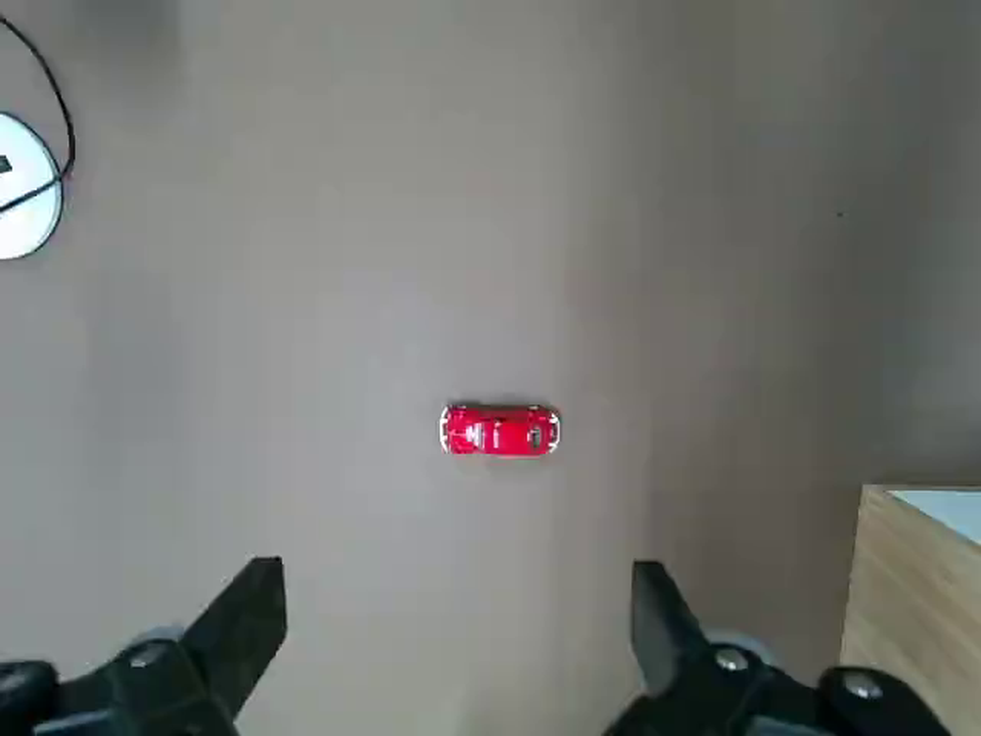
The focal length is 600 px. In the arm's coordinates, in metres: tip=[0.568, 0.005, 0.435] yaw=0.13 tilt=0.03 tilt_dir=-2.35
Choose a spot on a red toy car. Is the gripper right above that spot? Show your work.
Red toy car: at (471, 430)
Where the gripper would land: (503, 362)
Offset right in the picture: about -0.030 m
Offset up in the picture: about -0.062 m
Picture right, in the arm's axes = (cos(yaw), sin(yaw)) = (cos(0.13), sin(0.13)) = (0.992, 0.130)
Picture up, in the arm's axes = (-sin(yaw), cos(yaw)) = (-0.130, 0.992)
Move = offset right * picture right + offset up * picture up = -0.030 * (0.992, 0.130) + (-0.062) * (-0.130, 0.992) = (-0.022, -0.065) m
New position = tip + move = (0.568, 0.005) + (-0.022, -0.065) = (0.546, -0.060) m
Length of the move = sqrt((-0.022)^2 + (-0.065)^2) = 0.069 m
Lined up (within 0.02 m)? 0.069 >= 0.02, so no
